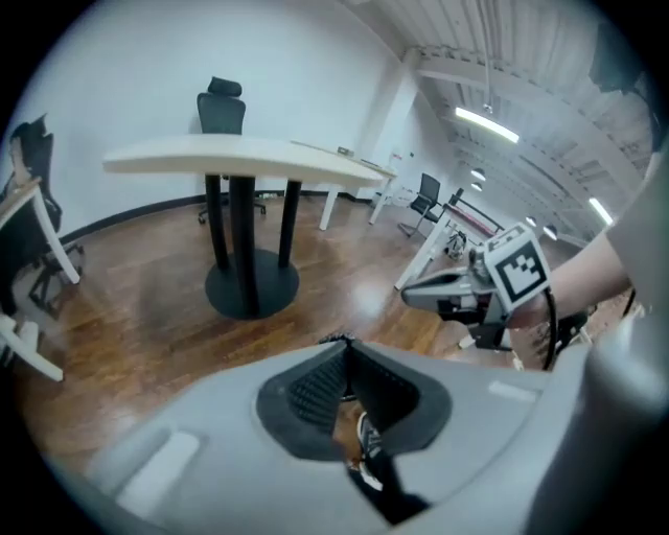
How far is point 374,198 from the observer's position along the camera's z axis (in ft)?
9.167

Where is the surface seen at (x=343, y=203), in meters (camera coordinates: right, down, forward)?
(0.075, -0.949, 2.291)

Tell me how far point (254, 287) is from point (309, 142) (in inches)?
72.19

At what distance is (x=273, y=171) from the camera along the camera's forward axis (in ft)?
0.555

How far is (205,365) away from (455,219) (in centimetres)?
133.0

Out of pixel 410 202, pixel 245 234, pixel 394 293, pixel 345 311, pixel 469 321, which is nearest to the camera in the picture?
pixel 469 321

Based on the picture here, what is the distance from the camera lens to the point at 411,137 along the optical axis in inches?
101.81

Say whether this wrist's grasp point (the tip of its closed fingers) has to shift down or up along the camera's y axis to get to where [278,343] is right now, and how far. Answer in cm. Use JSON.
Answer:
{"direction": "down", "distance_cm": 28.2}

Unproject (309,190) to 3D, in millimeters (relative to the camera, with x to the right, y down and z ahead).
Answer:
(-396, -1049, 2059)

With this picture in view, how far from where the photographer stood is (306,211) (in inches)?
66.22

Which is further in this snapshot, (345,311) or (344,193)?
(344,193)

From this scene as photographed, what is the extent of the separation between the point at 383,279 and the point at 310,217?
3.153ft

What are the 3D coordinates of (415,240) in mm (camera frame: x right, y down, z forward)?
(1075, -349, 2062)

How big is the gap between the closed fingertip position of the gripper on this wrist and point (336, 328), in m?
0.695

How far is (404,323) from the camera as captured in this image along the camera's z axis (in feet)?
2.925

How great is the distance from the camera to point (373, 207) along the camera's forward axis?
2.664 m

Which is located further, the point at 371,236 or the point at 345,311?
the point at 371,236

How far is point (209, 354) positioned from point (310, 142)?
2.141 meters

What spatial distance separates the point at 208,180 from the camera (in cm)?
49.9

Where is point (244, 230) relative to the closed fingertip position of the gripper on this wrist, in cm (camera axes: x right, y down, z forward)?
(-28.6, -15.8, 31.0)

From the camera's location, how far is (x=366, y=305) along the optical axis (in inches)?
36.18

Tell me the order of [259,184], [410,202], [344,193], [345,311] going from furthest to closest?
[410,202], [344,193], [259,184], [345,311]

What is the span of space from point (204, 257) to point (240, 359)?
676 millimetres

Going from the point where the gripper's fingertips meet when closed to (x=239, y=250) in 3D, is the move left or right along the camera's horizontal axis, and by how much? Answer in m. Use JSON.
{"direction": "left", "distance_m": 0.325}

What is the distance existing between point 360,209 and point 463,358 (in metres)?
2.176

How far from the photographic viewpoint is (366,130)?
1898 mm
